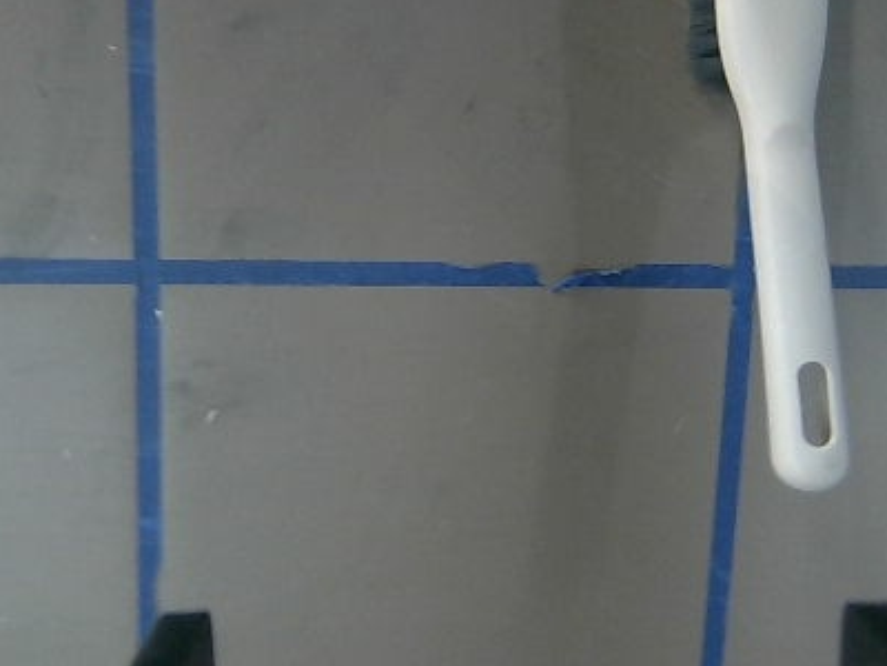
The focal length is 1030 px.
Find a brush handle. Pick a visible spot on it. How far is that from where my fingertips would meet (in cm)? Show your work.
Where the fingertips would meet: at (522, 632), depth: about 16.0 cm
Brush handle: at (803, 378), depth: about 36.0 cm
Ahead = object depth - fingertip depth = 36.0 - 16.0 = 20.0 cm
Right of the fingertips: about 11.4 cm
Down from the fingertips: about -1.7 cm
Straight-line distance = sqrt(ahead^2 + right^2 + down^2) = sqrt(20.0^2 + 11.4^2 + (-1.7)^2) = 23.1 cm
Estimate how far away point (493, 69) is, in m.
0.39
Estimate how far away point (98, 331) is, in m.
0.40
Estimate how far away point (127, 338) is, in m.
0.40
